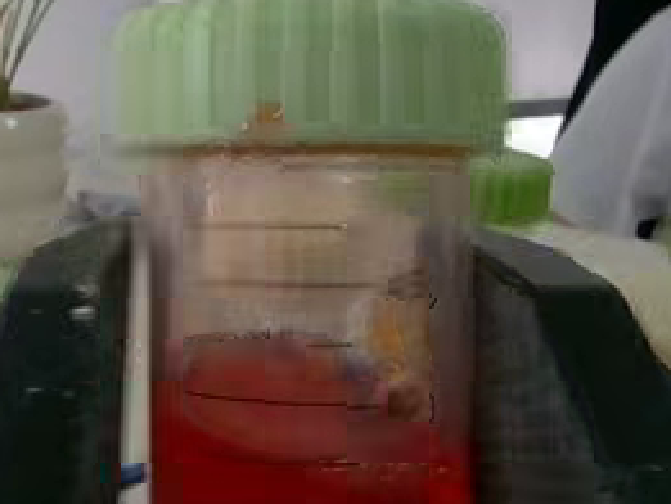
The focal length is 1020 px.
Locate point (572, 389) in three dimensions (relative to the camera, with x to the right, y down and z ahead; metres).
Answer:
(0.016, 0.009, 0.074)

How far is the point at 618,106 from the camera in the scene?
38.09 inches

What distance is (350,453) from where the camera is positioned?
0.285 ft

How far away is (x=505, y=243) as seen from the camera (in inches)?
4.03

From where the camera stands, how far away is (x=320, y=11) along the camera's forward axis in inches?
3.19

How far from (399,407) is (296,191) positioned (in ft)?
0.07

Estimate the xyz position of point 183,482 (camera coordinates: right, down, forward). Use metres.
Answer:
(-0.014, 0.021, 0.092)

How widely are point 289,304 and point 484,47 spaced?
0.03 m

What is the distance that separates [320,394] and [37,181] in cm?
42.5

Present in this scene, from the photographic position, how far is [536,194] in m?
0.25

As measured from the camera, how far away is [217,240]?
3.44 inches

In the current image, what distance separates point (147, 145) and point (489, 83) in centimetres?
3.0

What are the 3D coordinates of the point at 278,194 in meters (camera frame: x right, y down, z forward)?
(-0.005, -0.005, 0.085)

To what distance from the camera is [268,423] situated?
0.285 ft

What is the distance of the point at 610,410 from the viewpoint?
7.2 centimetres

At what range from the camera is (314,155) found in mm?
84
